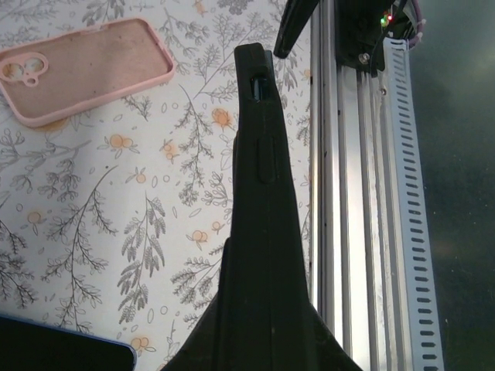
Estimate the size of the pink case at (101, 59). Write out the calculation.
Real size ≈ 15.3 cm
Endpoints: (3, 94), (160, 40)
Apparent size = √((160 − 3)² + (94 − 40)²) = 166 px
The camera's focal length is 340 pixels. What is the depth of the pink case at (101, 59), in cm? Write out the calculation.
Depth = focal length × real size ÷ apparent size = 340 × 15.3 ÷ 166 = 31.3 cm
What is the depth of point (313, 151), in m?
0.380
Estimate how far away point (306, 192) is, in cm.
36.0
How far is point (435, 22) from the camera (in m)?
0.531
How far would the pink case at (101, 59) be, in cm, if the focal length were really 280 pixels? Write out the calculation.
Depth = focal length × real size ÷ apparent size = 280 × 15.3 ÷ 166 = 25.8 cm
